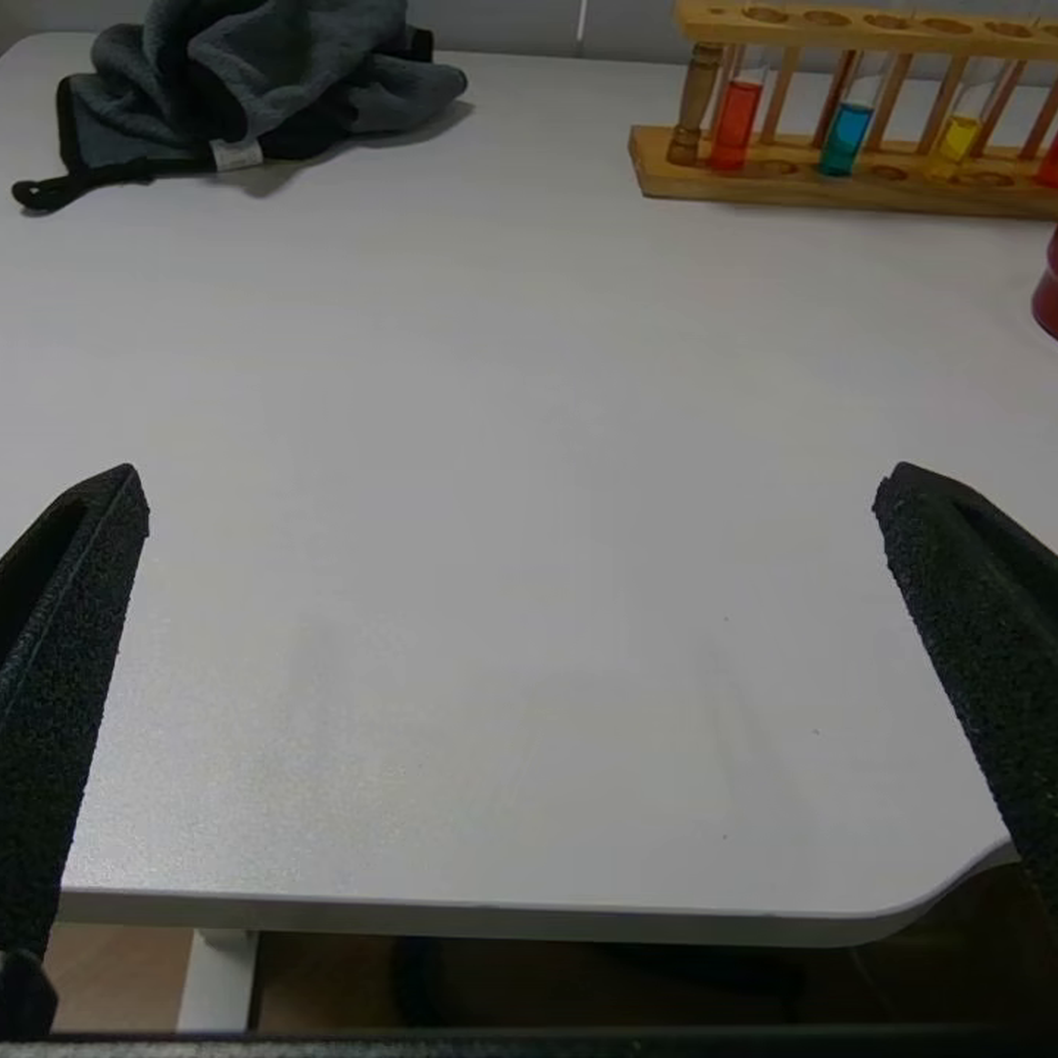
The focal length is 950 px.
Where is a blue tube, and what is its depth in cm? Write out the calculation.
Pixel: (854, 115)
Endpoints: (832, 175), (857, 104)
Size in the image = √((857 − 832)² + (175 − 104)²) = 75 px
Real size ≈ 3.7 cm
Distance = focal length × real size / size in the image = 950 × 3.7 / 75 = 46.9 cm
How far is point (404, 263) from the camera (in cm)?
42.2
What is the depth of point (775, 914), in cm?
22.2
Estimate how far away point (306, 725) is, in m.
0.253
